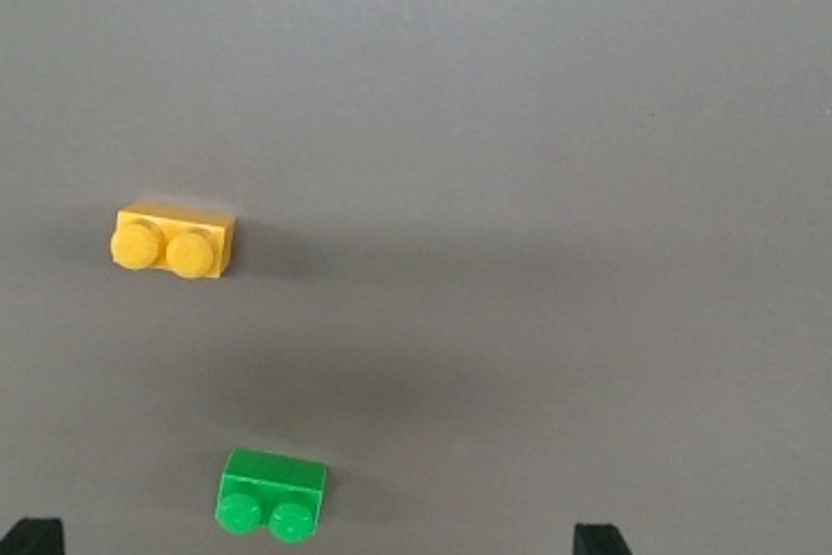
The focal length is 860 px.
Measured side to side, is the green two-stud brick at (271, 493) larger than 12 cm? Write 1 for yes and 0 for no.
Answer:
0
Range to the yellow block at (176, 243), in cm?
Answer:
That's 48.2 cm.
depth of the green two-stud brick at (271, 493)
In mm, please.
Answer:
The camera is 524 mm from the green two-stud brick at (271, 493).
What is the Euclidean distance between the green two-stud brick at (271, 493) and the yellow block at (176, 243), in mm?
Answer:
Just about 167 mm.
